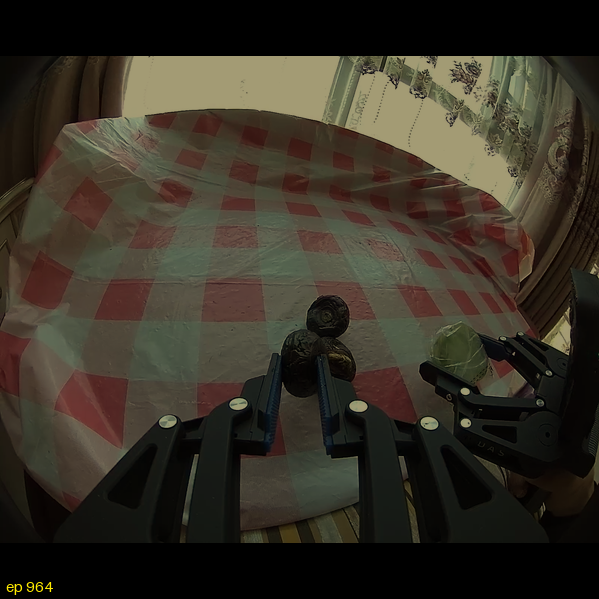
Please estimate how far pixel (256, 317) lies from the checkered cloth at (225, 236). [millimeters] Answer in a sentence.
From pixel (256, 317) to the checkered cloth at (225, 236) it is 138 millimetres.
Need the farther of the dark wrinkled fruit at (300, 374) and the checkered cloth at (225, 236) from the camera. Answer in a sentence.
Depth comparison of the dark wrinkled fruit at (300, 374) and the checkered cloth at (225, 236): the farther is the checkered cloth.
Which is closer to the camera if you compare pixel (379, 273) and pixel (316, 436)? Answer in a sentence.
Of pixel (379, 273) and pixel (316, 436), the shallower in depth is pixel (316, 436).
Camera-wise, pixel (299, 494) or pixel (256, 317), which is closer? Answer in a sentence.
Looking at pixel (299, 494) and pixel (256, 317), the camera sits closer to pixel (299, 494).
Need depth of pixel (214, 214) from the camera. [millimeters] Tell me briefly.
From the lens, pixel (214, 214) is about 312 millimetres away.
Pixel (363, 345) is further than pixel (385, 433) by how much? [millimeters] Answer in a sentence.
Subtracting the depth of pixel (385, 433) from that of pixel (363, 345) gives 141 millimetres.
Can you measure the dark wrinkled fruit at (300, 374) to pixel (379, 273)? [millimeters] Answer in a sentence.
The segment joining the dark wrinkled fruit at (300, 374) and pixel (379, 273) has a length of 220 millimetres.
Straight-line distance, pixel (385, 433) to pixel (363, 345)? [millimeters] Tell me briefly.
The estimated distance from pixel (363, 345) to pixel (385, 433) is 144 millimetres.
